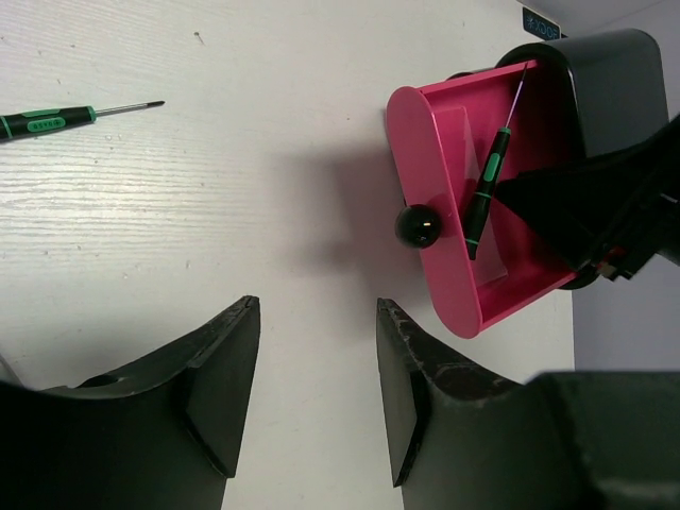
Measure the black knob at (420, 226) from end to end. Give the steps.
Physical size ~ 2.9 cm
Edge pixels: (395, 226), (441, 226)
Size in the image = 441 - 395 = 46 px
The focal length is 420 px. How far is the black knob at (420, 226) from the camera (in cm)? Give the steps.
Depth = focal length * physical size / size in the image = 420 * 2.9 / 46 = 26.5 cm
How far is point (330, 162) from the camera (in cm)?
39.4
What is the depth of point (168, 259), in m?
0.308
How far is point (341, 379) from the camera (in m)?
0.398
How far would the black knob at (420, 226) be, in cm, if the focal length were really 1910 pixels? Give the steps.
Depth = focal length * physical size / size in the image = 1910 * 2.9 / 46 = 120.4 cm
